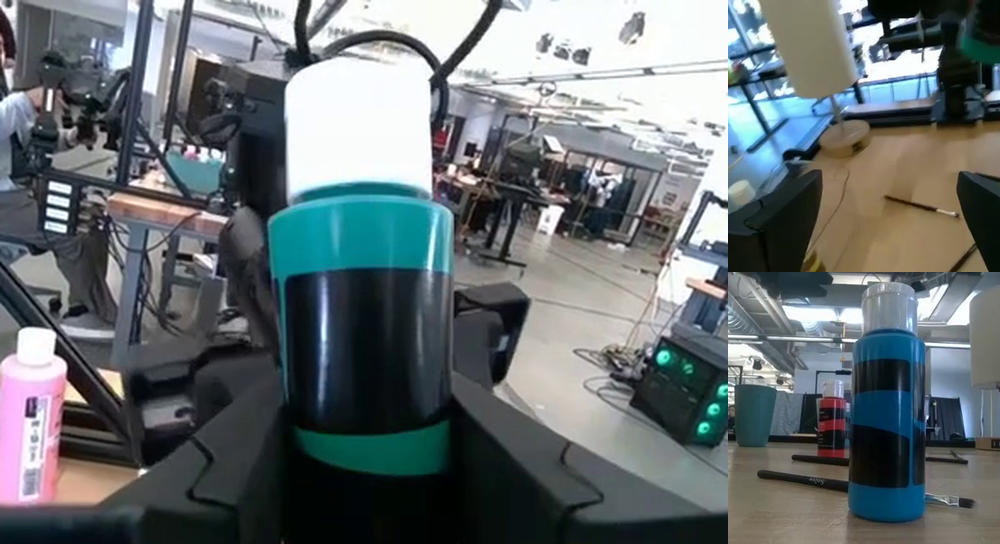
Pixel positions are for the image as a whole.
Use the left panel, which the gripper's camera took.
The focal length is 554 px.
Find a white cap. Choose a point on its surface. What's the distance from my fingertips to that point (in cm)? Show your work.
Where the fingertips would meet: pixel (369, 394), depth: about 10.9 cm
White cap: pixel (361, 119), depth: about 8.8 cm
Ahead = object depth - fingertip depth = 8.8 - 10.9 = -2.1 cm
Right of the fingertips: about -0.3 cm
Down from the fingertips: about -4.8 cm
Total distance = sqrt(ahead^2 + right^2 + down^2) = sqrt((-2.1)^2 + (-0.3)^2 + (-4.8)^2) = 5.2 cm
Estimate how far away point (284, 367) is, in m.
0.095
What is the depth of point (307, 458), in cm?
8.9
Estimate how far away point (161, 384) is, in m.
0.208
